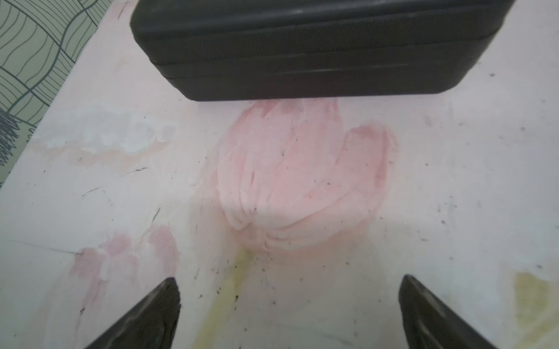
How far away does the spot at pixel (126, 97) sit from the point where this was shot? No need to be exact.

I'd say 20cm.

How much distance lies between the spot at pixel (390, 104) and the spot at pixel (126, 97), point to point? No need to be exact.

They're about 21cm apart.

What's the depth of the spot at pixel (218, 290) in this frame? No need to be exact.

Its depth is about 13cm.

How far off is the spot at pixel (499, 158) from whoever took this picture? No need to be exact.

Roughly 11cm from the viewpoint.

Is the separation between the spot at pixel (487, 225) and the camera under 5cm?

No.

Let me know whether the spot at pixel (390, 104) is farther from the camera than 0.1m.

Yes.

